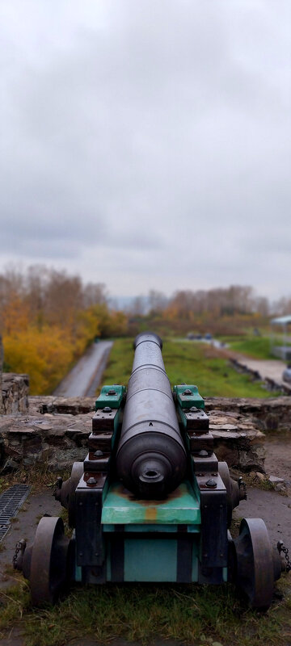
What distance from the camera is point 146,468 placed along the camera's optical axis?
3268mm

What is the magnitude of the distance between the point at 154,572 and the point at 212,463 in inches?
36.3

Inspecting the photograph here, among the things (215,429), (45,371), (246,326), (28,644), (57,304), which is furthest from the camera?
(246,326)

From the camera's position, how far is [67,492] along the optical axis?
14.3ft

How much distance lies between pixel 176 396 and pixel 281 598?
2.15 metres

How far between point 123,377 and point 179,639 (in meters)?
18.9

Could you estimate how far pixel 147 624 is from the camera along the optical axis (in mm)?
3092

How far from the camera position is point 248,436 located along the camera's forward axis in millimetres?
5996

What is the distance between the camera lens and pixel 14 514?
474 centimetres

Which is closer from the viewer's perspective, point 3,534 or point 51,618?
point 51,618

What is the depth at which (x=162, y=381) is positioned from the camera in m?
4.40

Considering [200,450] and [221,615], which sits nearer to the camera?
[221,615]

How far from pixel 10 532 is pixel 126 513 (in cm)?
178

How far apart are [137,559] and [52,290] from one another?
37.4 meters

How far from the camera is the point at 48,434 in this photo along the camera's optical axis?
5.90 meters

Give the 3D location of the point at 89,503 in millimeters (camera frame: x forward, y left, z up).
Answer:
(3316, 413, -1327)

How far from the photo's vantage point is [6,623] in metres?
3.15

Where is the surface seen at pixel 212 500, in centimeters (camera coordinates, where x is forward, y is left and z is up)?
(330, -49, -130)

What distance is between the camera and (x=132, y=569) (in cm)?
340

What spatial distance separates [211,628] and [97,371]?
83.1ft

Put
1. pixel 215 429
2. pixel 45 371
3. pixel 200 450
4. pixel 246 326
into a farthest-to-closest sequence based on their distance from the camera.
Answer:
pixel 246 326, pixel 45 371, pixel 215 429, pixel 200 450

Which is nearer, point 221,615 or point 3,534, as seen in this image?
point 221,615

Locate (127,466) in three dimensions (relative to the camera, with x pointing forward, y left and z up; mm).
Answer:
(3375, 136, -1073)
